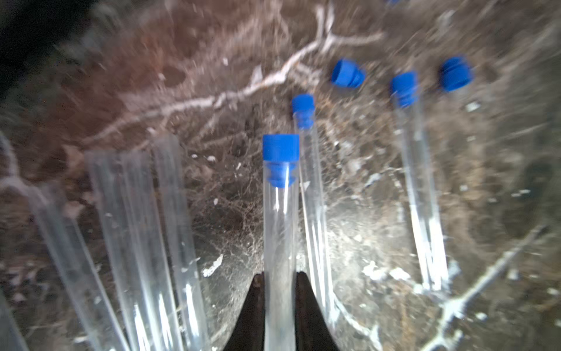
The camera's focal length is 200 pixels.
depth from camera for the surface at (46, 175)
5.3 in.
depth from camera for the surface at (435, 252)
6.1 in.
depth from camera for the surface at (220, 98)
5.6 in.
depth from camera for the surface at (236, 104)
5.7 in.
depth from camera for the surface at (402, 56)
6.1 in.
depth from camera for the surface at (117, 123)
5.4 in.
